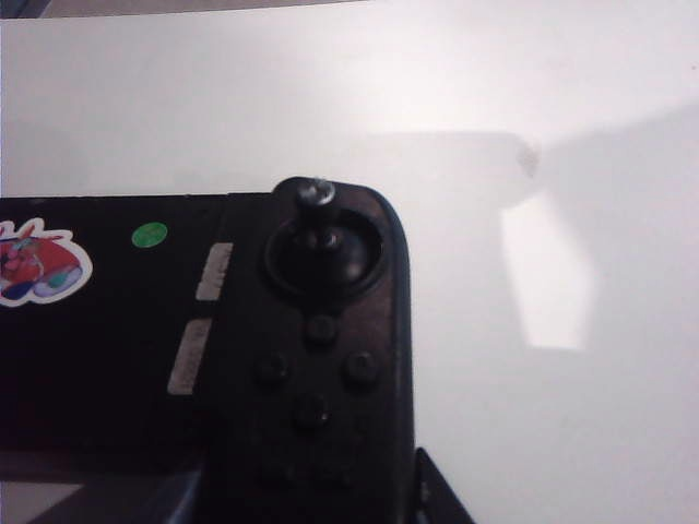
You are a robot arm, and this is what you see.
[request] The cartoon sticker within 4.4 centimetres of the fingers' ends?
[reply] no
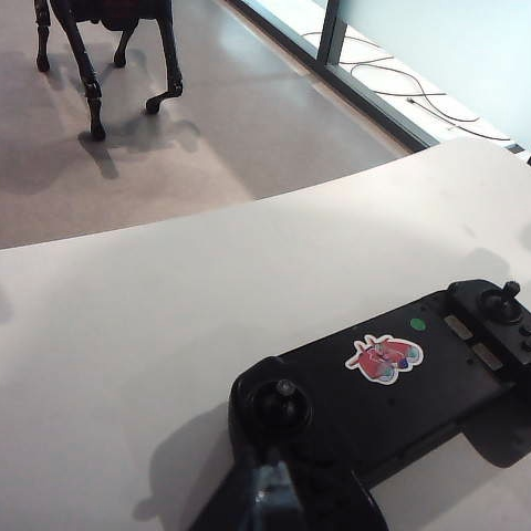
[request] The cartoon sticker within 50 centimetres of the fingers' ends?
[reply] yes
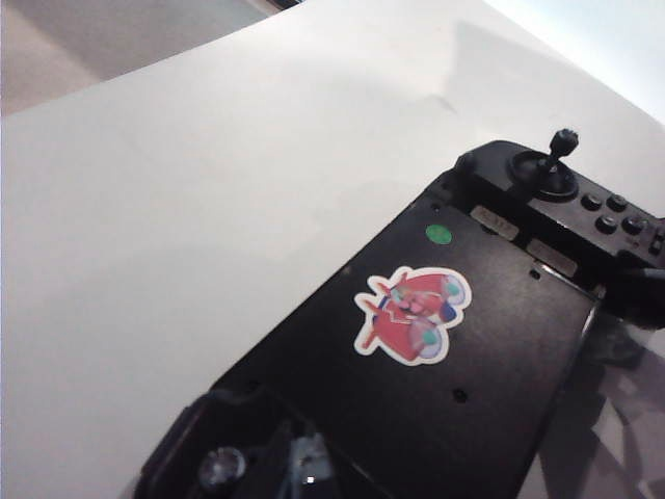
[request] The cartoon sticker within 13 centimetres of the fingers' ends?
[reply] yes
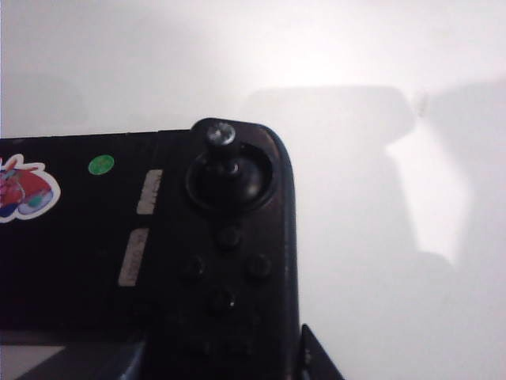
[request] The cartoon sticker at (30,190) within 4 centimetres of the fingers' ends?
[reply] no
